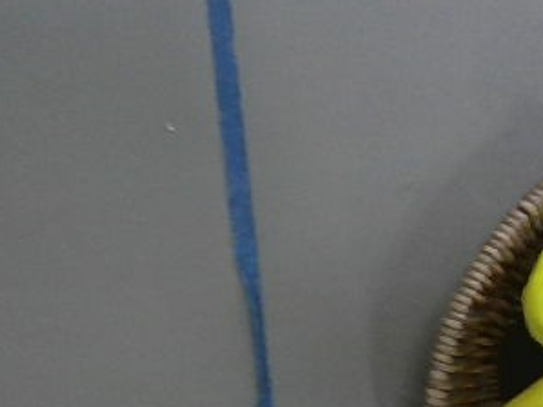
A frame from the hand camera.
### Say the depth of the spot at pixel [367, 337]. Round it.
About 35cm.

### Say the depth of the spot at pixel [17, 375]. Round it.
About 34cm.

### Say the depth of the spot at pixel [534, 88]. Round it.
About 36cm.

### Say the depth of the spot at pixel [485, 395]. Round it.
About 34cm.

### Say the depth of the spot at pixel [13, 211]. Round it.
About 34cm.

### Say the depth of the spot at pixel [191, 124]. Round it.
About 35cm.

